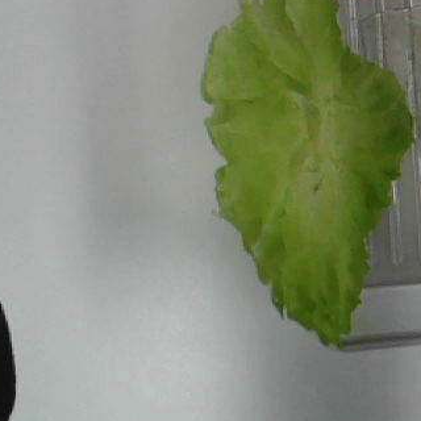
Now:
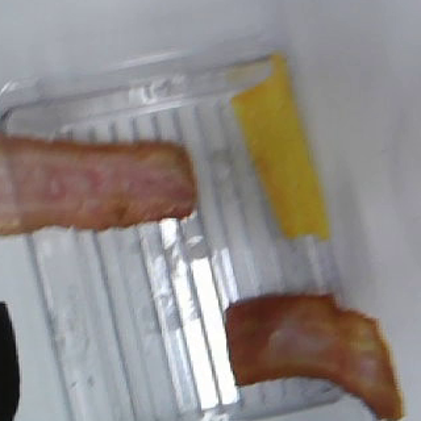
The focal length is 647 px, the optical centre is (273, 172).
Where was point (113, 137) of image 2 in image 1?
out of view
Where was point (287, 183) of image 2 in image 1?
out of view
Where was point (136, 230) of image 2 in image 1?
[371, 0]
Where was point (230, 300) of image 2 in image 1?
out of view
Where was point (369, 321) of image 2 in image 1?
out of view
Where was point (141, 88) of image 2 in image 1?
out of view
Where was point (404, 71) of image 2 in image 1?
out of view
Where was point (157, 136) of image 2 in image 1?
out of view
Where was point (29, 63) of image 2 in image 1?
out of view
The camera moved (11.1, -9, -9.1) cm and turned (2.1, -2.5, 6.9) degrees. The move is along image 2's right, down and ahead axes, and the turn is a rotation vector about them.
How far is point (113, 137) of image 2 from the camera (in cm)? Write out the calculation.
In image 1: out of view, so can't triangulate
Depth ≈ 33.7 cm
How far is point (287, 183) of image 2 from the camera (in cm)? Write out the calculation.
In image 1: out of view, so can't triangulate
Depth ≈ 31.7 cm
